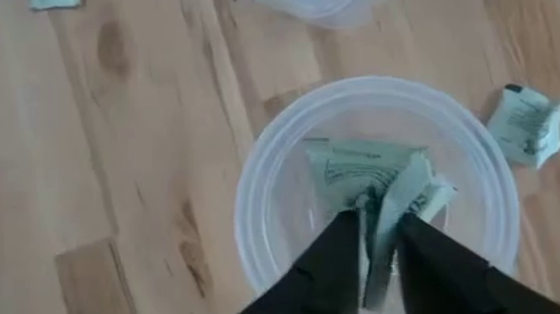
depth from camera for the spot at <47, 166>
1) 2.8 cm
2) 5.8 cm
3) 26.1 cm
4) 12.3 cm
3)

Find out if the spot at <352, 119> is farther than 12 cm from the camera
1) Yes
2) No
1)

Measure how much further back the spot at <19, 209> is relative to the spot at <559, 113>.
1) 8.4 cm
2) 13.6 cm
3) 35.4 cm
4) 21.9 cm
1)

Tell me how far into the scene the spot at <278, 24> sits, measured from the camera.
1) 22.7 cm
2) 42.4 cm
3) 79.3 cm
1)

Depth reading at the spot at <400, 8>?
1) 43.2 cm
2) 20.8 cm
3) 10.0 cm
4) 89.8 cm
2)

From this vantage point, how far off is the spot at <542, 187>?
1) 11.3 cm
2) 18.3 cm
2)

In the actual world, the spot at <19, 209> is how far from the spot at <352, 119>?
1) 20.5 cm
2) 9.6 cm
1)

